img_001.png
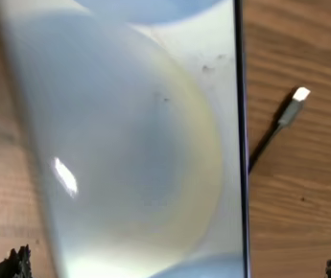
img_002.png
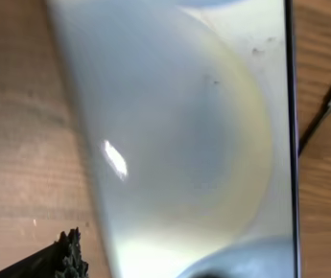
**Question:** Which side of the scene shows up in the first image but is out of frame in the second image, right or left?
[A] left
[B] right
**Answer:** B

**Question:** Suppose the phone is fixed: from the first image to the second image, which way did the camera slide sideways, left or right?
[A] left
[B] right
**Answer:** A

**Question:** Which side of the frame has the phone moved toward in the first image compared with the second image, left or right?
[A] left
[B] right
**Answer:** A

